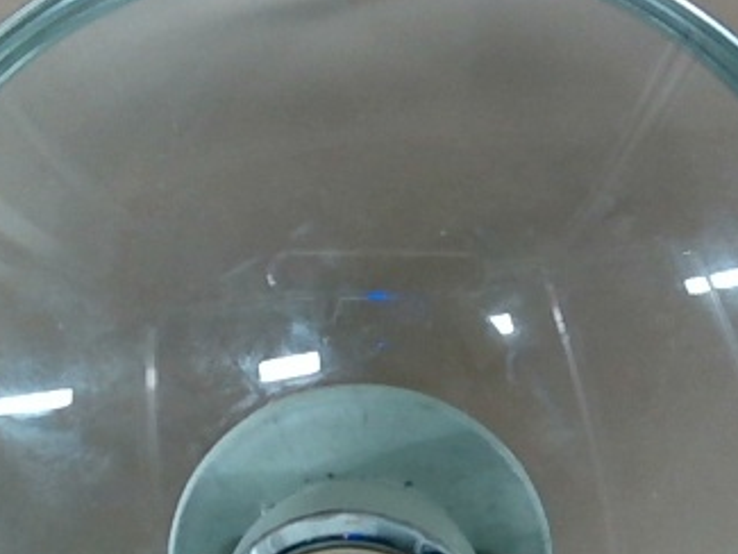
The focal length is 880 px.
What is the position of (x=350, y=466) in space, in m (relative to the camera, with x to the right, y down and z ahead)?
(-0.003, 0.035, 0.164)

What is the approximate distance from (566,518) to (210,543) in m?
0.180

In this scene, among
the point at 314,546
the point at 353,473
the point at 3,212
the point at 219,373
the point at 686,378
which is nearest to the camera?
the point at 314,546

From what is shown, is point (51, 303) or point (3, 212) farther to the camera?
point (51, 303)

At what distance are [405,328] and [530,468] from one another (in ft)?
0.231

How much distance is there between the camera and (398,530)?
0.137 metres

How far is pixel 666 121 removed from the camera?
276mm

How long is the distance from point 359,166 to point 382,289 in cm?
4.0

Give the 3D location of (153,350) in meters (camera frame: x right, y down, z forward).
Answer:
(-0.061, 0.021, 0.255)

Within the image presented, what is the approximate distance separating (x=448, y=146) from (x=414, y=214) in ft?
0.081

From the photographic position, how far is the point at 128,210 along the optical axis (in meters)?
0.257

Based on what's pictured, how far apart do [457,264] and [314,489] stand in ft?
0.479

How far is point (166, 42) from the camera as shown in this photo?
0.809 ft

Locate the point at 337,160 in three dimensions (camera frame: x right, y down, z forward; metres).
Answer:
(-0.010, -0.037, 0.279)

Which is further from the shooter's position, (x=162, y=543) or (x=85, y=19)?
(x=162, y=543)

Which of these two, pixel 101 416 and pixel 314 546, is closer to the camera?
pixel 314 546

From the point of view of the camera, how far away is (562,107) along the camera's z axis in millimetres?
282

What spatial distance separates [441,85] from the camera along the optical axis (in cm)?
27.8

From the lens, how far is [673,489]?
0.308m

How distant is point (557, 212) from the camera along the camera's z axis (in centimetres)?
29.0

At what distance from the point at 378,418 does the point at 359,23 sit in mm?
148

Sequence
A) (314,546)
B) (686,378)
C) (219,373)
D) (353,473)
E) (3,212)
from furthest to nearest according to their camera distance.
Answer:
(686,378) > (219,373) > (3,212) > (353,473) > (314,546)

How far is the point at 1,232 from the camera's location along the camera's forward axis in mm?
212
